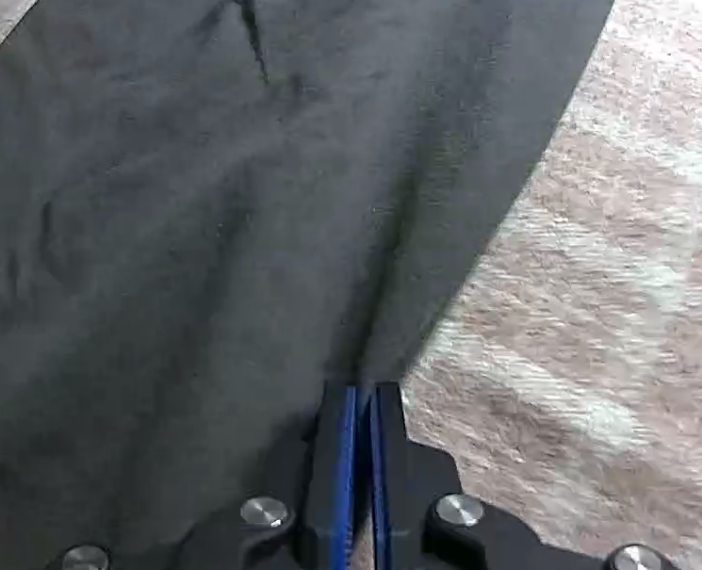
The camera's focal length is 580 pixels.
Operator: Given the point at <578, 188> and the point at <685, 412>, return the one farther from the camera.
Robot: The point at <578, 188>.
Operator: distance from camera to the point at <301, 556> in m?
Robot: Approx. 0.076 m.
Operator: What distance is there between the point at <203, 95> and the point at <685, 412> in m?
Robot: Approx. 0.168 m.
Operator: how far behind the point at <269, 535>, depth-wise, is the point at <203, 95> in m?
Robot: Approx. 0.096 m.
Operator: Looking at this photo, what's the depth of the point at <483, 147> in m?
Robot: Approx. 0.161 m.
